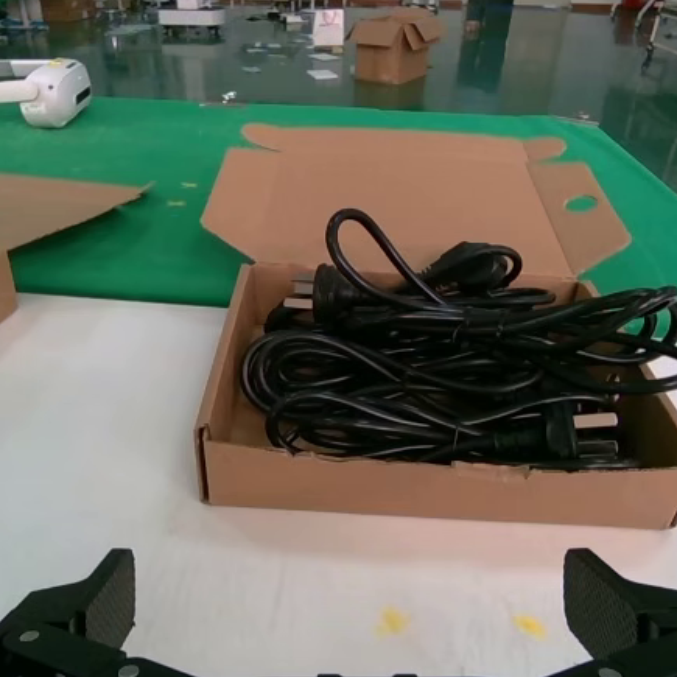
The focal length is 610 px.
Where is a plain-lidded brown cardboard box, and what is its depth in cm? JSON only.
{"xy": [392, 41], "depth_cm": 360.4}
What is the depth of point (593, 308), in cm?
32.6
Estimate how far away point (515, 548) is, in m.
0.299
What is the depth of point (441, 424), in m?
0.317
